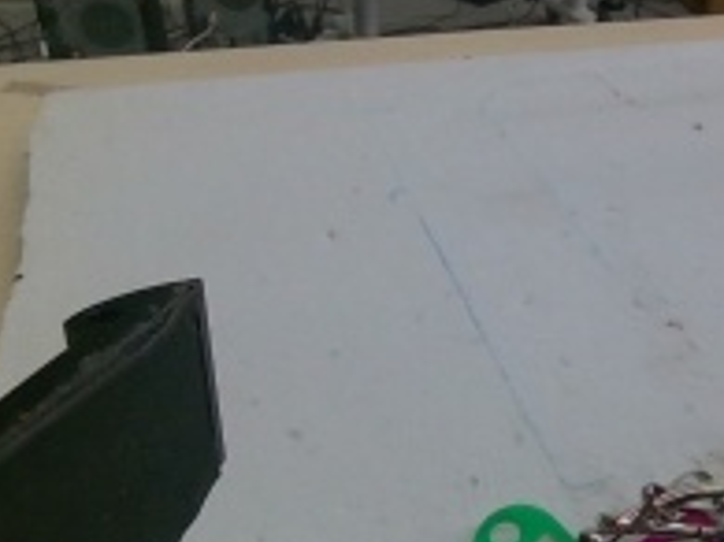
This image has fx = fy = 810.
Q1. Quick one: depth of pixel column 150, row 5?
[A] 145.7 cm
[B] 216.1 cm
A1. [A] 145.7 cm

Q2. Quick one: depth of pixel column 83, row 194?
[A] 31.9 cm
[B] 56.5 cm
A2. [A] 31.9 cm

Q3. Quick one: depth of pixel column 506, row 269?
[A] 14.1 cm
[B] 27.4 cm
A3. [B] 27.4 cm

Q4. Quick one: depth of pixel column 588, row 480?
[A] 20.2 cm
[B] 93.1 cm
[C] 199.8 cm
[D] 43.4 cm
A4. [A] 20.2 cm

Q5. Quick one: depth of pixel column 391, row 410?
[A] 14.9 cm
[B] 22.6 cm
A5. [B] 22.6 cm

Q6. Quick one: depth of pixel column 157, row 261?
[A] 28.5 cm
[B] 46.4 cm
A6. [A] 28.5 cm

